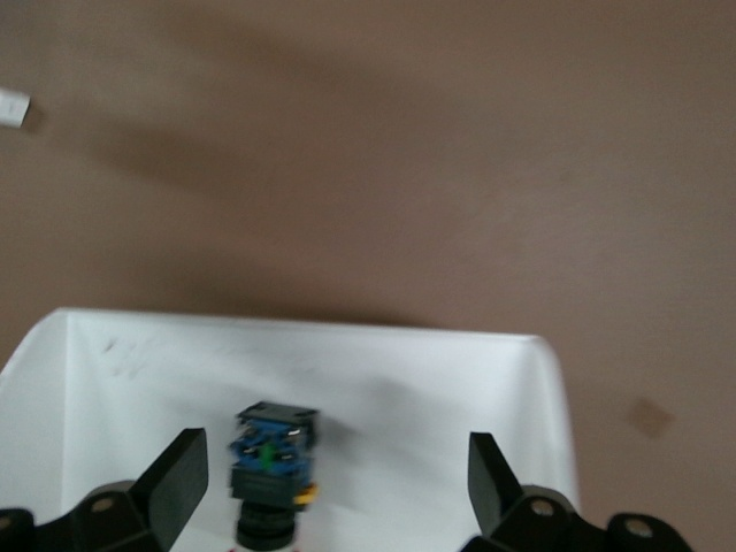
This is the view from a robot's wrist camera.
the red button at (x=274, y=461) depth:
22.2 centimetres
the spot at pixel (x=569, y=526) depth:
9.9 centimetres
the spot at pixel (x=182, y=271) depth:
38.2 centimetres
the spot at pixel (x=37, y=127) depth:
39.1 centimetres
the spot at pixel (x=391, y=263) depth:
36.3 centimetres
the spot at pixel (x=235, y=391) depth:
24.6 centimetres
